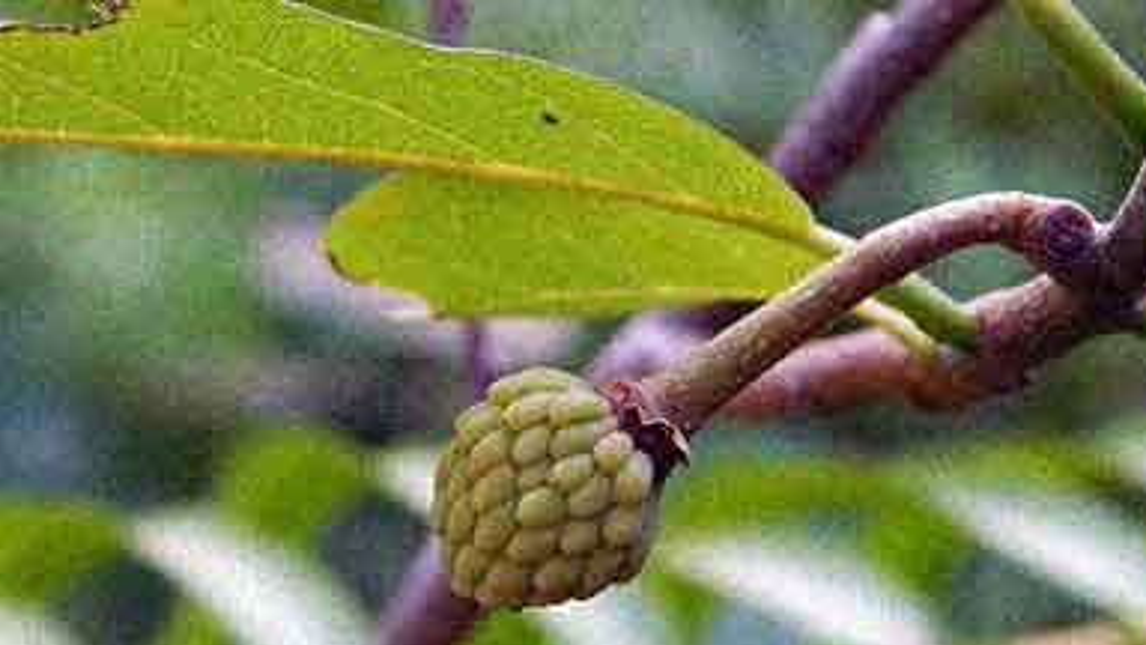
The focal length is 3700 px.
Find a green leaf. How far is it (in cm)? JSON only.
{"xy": [547, 252], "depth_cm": 35.4}
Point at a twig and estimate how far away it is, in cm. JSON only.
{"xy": [843, 291], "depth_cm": 29.6}
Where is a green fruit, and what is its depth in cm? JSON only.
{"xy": [541, 494], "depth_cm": 31.4}
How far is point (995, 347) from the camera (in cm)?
31.8
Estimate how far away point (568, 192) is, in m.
0.346
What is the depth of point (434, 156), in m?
0.339
